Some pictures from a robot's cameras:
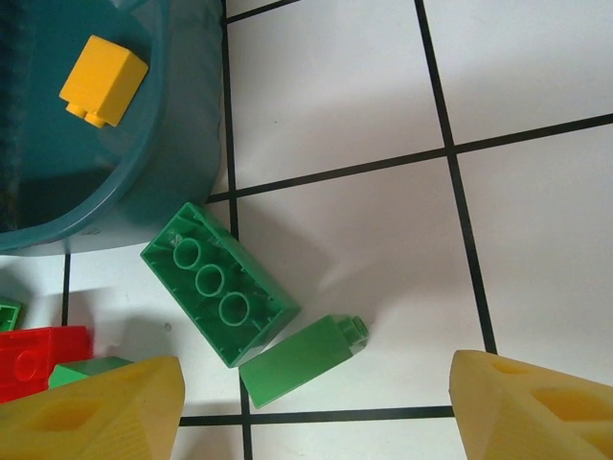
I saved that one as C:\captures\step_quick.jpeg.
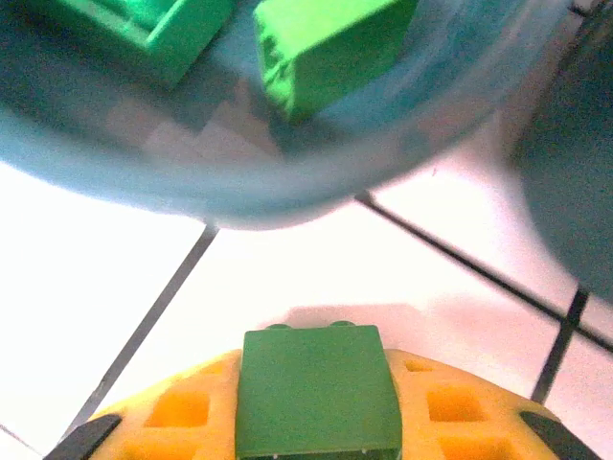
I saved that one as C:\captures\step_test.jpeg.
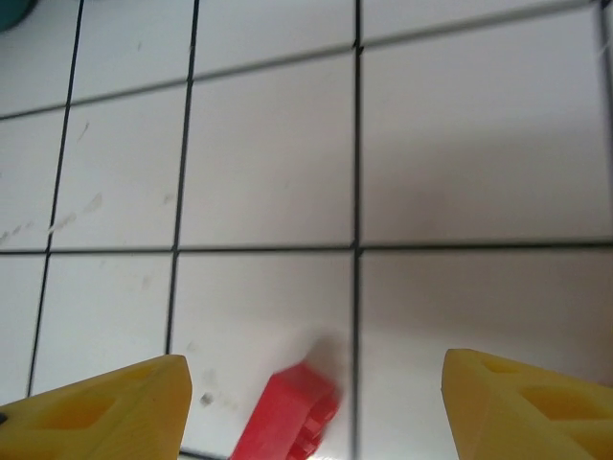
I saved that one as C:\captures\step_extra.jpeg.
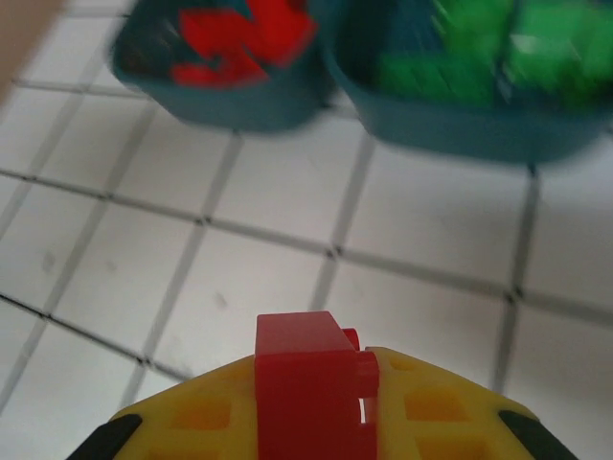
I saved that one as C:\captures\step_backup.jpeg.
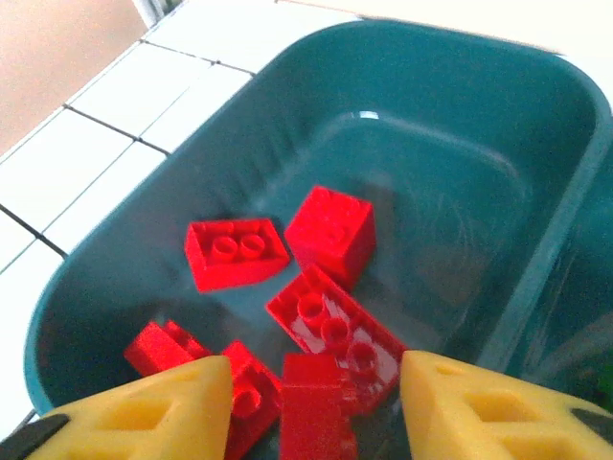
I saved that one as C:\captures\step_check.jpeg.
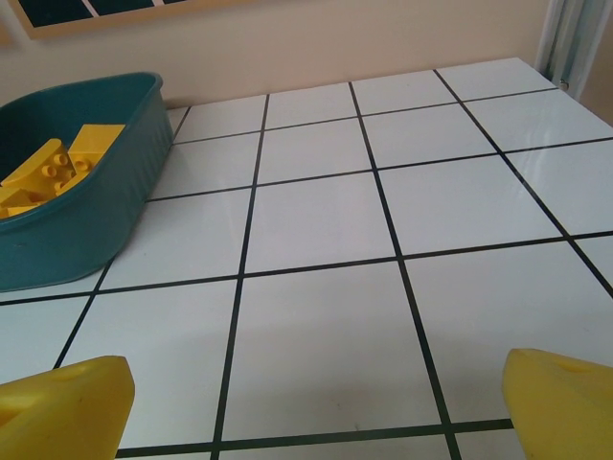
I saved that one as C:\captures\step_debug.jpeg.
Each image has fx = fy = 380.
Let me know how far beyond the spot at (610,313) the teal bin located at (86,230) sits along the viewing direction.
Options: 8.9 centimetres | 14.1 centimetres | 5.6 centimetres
5.6 centimetres

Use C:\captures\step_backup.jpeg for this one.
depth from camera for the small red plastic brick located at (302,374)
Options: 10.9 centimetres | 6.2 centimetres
6.2 centimetres

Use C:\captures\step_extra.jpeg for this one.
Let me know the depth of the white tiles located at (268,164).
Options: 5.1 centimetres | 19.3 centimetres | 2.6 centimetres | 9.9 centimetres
19.3 centimetres

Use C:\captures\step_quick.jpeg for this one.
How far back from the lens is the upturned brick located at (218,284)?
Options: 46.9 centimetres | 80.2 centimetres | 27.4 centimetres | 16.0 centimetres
16.0 centimetres

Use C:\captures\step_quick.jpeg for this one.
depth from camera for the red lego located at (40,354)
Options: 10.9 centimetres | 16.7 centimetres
16.7 centimetres

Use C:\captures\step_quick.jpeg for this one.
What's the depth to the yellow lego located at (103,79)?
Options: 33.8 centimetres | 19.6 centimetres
19.6 centimetres

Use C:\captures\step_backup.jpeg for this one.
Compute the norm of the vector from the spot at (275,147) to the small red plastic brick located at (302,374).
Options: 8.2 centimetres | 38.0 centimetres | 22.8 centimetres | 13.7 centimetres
22.8 centimetres

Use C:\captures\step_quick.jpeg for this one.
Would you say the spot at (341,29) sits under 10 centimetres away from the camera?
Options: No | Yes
No

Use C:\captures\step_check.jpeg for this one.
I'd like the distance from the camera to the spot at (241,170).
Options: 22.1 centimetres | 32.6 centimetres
22.1 centimetres

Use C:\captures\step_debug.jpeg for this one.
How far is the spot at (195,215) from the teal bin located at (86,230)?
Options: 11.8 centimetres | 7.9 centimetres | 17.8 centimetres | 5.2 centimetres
7.9 centimetres

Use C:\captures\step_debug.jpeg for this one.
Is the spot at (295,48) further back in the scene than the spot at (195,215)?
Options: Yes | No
Yes

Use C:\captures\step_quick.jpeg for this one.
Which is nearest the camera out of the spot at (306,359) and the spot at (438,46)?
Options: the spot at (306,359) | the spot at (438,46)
the spot at (306,359)

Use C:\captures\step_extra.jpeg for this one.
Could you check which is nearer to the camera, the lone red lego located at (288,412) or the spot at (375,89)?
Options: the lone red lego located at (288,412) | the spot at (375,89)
the lone red lego located at (288,412)

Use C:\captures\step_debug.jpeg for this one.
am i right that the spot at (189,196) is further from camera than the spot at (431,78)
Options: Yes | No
No

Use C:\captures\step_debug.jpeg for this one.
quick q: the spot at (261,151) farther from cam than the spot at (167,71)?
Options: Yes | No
No

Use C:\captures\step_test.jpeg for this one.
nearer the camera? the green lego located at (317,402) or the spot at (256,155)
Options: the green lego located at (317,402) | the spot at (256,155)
the green lego located at (317,402)

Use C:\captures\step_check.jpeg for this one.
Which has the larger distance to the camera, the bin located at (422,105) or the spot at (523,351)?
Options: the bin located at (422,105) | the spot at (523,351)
the bin located at (422,105)

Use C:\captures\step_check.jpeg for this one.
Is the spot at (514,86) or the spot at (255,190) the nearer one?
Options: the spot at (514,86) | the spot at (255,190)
the spot at (514,86)

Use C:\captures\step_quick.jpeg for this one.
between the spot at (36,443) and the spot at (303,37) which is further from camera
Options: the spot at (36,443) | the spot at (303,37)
the spot at (303,37)

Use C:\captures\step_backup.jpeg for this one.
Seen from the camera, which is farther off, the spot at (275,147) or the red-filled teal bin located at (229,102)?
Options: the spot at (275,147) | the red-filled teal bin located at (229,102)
the spot at (275,147)

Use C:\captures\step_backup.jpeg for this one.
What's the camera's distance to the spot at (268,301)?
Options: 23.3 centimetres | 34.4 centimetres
23.3 centimetres

